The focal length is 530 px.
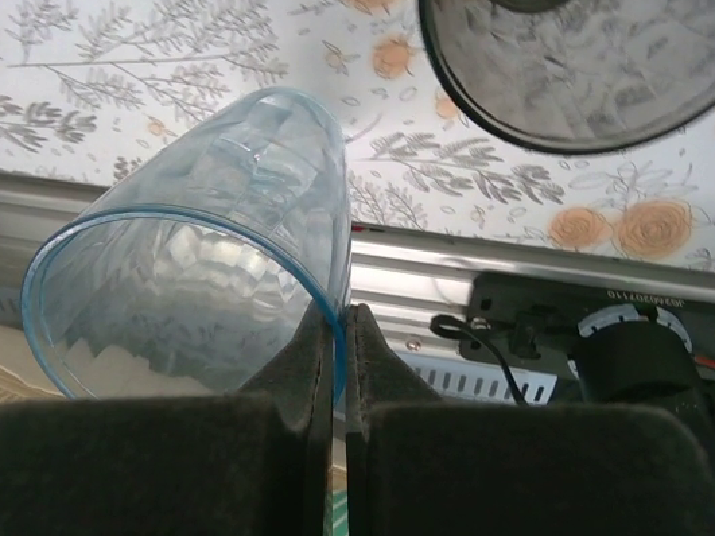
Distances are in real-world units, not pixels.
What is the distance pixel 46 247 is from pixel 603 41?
0.25 metres

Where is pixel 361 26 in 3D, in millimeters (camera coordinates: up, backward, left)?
(120, -257, -2)

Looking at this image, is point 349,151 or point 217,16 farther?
point 349,151

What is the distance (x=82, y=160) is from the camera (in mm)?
332

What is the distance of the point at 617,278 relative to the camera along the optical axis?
0.32 metres

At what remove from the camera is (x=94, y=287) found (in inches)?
5.91

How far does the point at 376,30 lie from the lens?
0.26m

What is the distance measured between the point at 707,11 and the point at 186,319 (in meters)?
0.26

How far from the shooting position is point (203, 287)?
176mm

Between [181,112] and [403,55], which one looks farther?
[181,112]

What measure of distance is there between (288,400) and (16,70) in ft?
1.06

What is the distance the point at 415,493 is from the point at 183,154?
13.3cm

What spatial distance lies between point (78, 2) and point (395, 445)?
0.32m

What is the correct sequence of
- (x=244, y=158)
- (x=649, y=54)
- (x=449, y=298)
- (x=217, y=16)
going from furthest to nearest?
(x=449, y=298) → (x=217, y=16) → (x=649, y=54) → (x=244, y=158)

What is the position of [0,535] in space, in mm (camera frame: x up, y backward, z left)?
(-15, -30, 20)

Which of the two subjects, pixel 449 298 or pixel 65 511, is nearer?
pixel 65 511

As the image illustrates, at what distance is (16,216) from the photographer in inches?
14.55

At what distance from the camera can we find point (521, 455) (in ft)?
0.11

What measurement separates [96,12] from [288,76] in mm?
109

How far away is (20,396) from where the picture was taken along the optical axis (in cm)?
33.6

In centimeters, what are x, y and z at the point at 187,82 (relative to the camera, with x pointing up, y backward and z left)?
(10.4, -28.9, 9.5)

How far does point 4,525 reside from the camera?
30 millimetres

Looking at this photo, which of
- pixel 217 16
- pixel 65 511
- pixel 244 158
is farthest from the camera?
pixel 217 16
